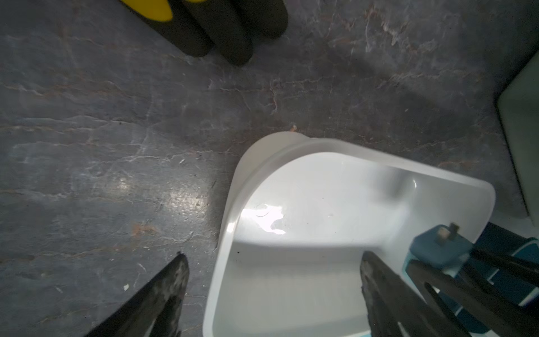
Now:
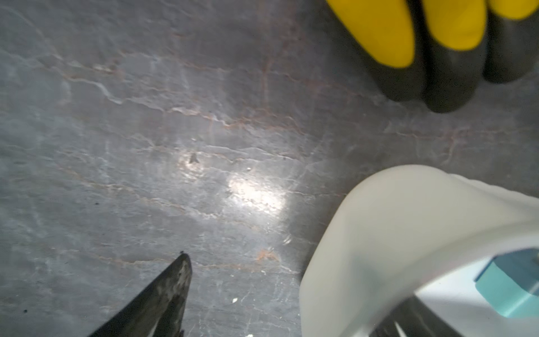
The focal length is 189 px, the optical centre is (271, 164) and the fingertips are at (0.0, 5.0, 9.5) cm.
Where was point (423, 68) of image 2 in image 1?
[191, 23]
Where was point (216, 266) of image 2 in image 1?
[87, 252]
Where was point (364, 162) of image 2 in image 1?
[203, 119]
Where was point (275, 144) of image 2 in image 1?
[104, 110]
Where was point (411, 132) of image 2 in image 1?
[233, 87]
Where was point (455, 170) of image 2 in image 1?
[286, 117]
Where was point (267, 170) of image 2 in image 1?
[106, 137]
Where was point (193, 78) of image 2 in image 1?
out of view
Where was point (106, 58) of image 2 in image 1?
out of view
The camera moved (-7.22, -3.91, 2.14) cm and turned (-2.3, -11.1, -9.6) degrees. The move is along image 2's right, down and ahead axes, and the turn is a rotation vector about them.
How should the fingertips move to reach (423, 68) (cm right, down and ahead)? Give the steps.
In image 1: (191, 23)
Lens distortion: small
Without the rotation = (191, 23) rotated by (2.3, 11.1, 9.6) degrees = (254, 10)
Shift in x = 254 - 423 = -169 px
Pixels from centre = 254 - 271 = -17 px
Depth = (focal length * move right - pixels from centre * move ahead) / shift = (189 * (-7.22) - (-17) * 2.14) / (-169) = (-1364.58 - (-36.38)) / (-169) = -1328.2 / (-169) = 7.9 cm
Right of the camera ≈ 6.4 cm
Down from the camera ≈ -3.7 cm
Offset = (right, down, depth) - fingertips = (6.4, -3.7, 7.9) - (0.0, 5.0, 9.5) = (6.4, -8.7, -1.6) cm
Is that point where the fingertips would close? no
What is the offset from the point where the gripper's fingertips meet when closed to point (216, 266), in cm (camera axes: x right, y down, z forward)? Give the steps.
In image 1: (87, 252)
Lens distortion: small
Without the rotation = (87, 252) rotated by (2.3, 11.1, 9.6) degrees = (140, 207)
Shift in x = 140 - 216 = -76 px
Pixels from centre = 140 - 271 = -131 px
Depth = (focal length * move right - pixels from centre * move ahead) / shift = (189 * (-7.22) - (-131) * 2.14) / (-76) = (-1364.58 - (-280.34)) / (-76) = -1084.24 / (-76) = 14.3 cm
Right of the camera ≈ -4.2 cm
Down from the camera ≈ 7.3 cm
Offset = (right, down, depth) - fingertips = (-4.2, 7.3, 14.3) - (0.0, 5.0, 9.5) = (-4.2, 2.3, 4.8) cm
Is that point where the fingertips would close? no
